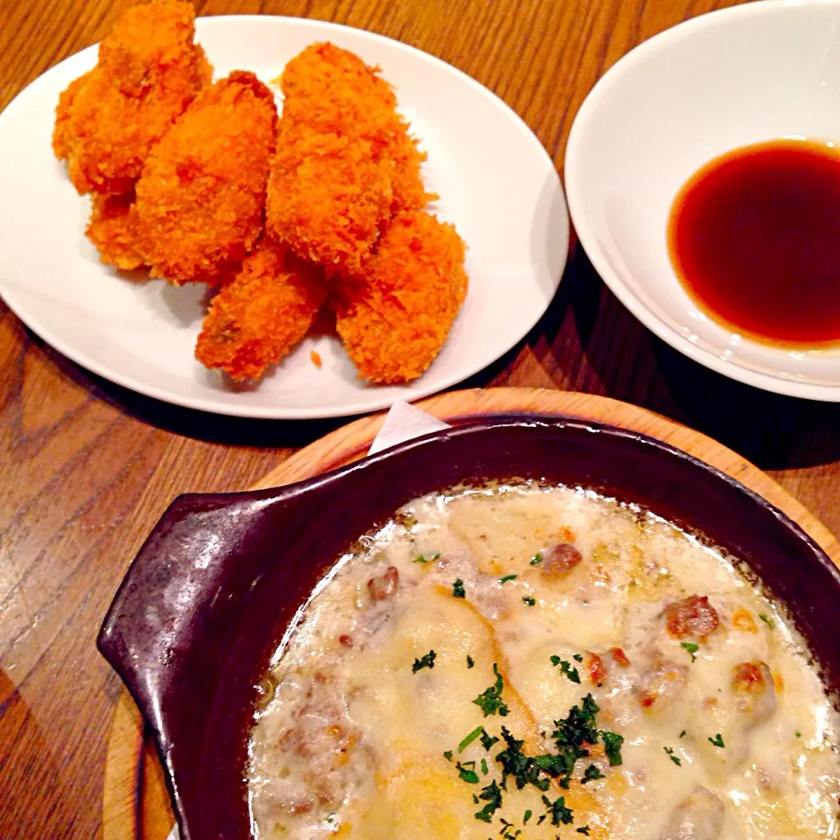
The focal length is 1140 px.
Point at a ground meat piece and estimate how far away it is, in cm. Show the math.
Position in the image: (754, 690)
Endpoints: (747, 662), (762, 722)
Size in pixels = √((762 − 747)² + (722 − 662)²) = 62 px
Physical size ≈ 1.5 cm
Depth = focal length × physical size / size in pixels = 1140 × 1.5 / 62 = 27.6 cm
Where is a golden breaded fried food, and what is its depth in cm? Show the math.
Position in the image: (339, 160)
Endpoints: (338, 48), (339, 272)
Size in pixels = √((339 − 338)² + (272 − 48)²) = 224 px
Physical size ≈ 7.1 cm
Depth = focal length × physical size / size in pixels = 1140 × 7.1 / 224 = 36.1 cm
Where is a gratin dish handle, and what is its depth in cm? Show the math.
Position in the image: (184, 598)
Endpoints: (136, 701), (236, 493)
Size in pixels = √((236 − 136)² + (701 − 493)²) = 231 px
Physical size ≈ 5.6 cm
Depth = focal length × physical size / size in pixels = 1140 × 5.6 / 231 = 27.6 cm
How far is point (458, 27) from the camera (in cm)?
43.2
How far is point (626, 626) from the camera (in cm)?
29.5
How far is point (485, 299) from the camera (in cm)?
37.6
